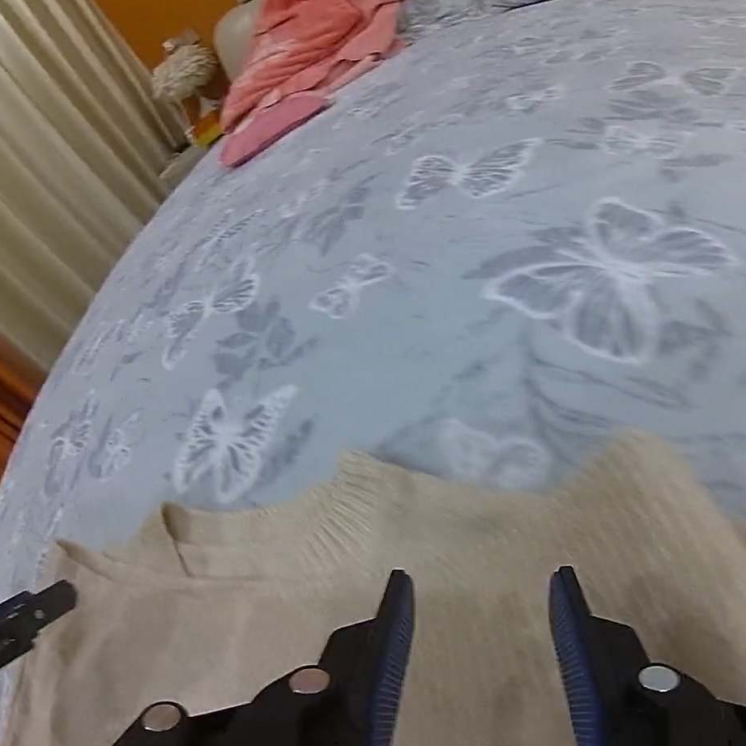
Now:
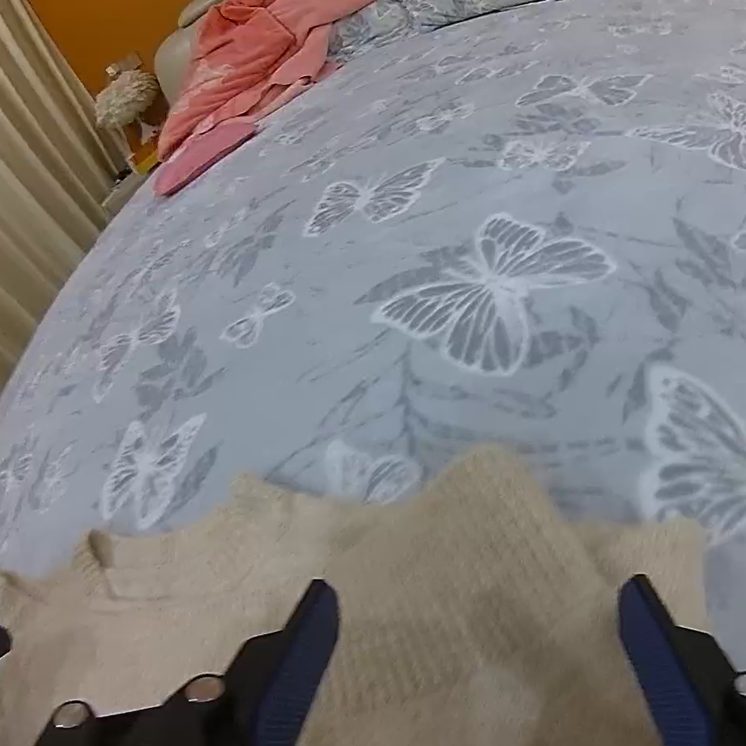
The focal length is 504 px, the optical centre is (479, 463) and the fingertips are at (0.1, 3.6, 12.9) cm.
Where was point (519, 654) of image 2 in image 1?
[676, 649]
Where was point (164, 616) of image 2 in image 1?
[252, 598]
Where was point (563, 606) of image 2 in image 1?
[723, 602]
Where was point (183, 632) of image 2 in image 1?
[277, 616]
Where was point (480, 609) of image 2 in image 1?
[636, 602]
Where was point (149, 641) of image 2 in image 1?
[234, 624]
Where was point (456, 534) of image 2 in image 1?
[608, 523]
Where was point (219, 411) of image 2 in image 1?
[313, 384]
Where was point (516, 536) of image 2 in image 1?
[675, 528]
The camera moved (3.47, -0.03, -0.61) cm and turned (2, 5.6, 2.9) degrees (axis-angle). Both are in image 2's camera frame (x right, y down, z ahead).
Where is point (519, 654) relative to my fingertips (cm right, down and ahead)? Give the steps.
Match in image 1: (676, 649)
Lens distortion: too large to triangulate
Estimated depth ~ 13.6 cm
Right of the camera ~ 1.1 cm
Down from the camera ~ 5.5 cm
From the fingertips = (right, down, depth) - fingertips = (1.1, 5.5, 13.6) - (0.1, 3.6, 12.9) = (1.0, 1.9, 0.7) cm
Would closing now pinch that exact spot? no
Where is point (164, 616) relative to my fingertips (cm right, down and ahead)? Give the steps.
Match in image 1: (252, 598)
Lens distortion: too large to triangulate
Estimated depth ~ 20.0 cm
Right of the camera ~ -15.2 cm
Down from the camera ~ 7.4 cm
From the fingertips = (right, down, depth) - fingertips = (-15.2, 7.4, 20.0) - (0.1, 3.6, 12.9) = (-15.3, 3.8, 7.1) cm
Would closing now pinch that exact spot? no
